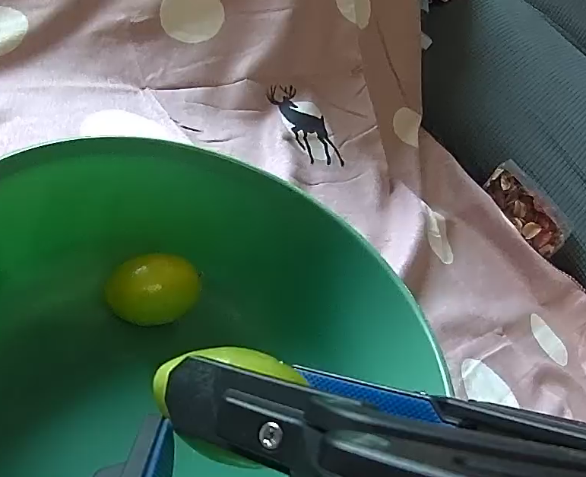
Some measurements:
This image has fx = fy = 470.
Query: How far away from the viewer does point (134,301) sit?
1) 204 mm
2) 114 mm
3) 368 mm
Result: 1)
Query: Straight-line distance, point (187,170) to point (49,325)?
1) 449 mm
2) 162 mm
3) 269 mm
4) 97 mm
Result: 4)
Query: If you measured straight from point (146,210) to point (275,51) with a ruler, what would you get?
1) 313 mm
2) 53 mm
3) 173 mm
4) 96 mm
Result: 1)
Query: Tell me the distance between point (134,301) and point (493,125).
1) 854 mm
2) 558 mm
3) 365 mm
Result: 2)
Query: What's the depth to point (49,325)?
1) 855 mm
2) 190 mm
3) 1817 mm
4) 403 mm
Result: 2)
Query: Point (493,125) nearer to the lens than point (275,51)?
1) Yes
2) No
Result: 2)
